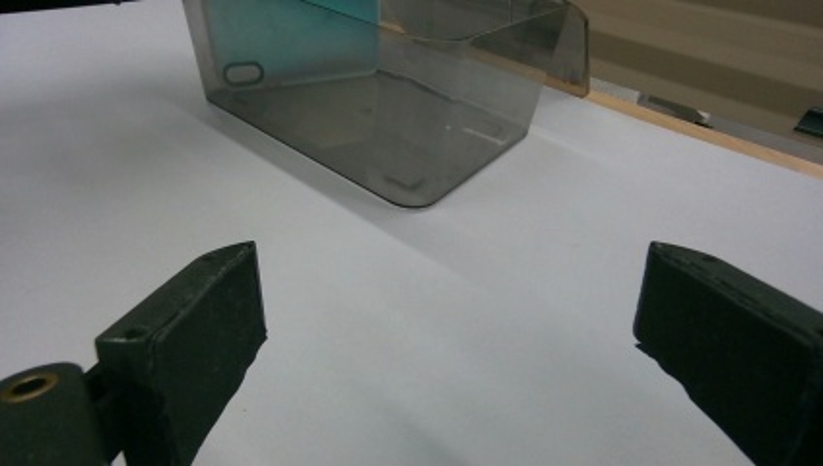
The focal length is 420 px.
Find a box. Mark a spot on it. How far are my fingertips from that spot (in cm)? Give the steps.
Where the fingertips would meet: pixel (444, 257), depth ≈ 11.2 cm
Box: pixel (389, 107), depth ≈ 22.1 cm
Ahead = object depth - fingertip depth = 22.1 - 11.2 = 10.9 cm
Right of the fingertips ≈ -2.0 cm
Down from the fingertips ≈ -7.2 cm
Total distance = √(ahead² + right² + down²) = √(10.9² + (-2.0)² + (-7.2)²) = 13.2 cm
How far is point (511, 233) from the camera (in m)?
0.246
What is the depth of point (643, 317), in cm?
9.3
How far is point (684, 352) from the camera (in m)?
0.082
